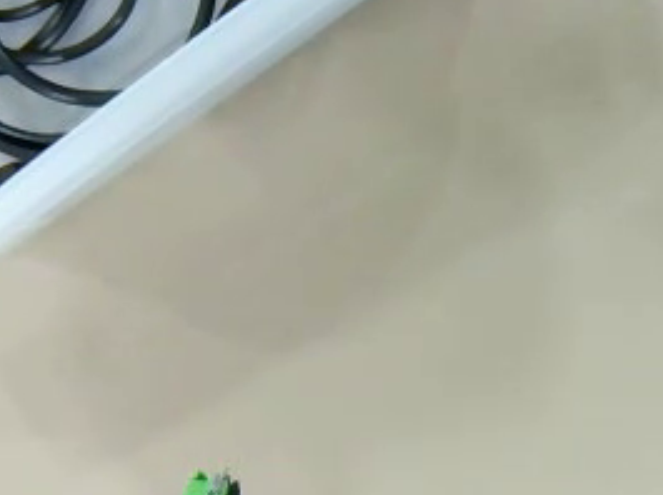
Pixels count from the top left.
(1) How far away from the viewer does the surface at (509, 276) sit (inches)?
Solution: That's 14.5 in.
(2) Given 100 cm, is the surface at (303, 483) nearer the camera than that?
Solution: yes
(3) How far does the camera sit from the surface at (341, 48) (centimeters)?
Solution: Looks like 37.8 cm.
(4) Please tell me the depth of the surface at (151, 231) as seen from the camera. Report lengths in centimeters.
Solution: Looks like 40.3 cm.
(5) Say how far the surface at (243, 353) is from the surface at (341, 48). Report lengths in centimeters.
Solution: About 13.8 cm apart.
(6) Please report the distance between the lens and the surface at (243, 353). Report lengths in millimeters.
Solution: The camera is 396 mm from the surface at (243, 353).
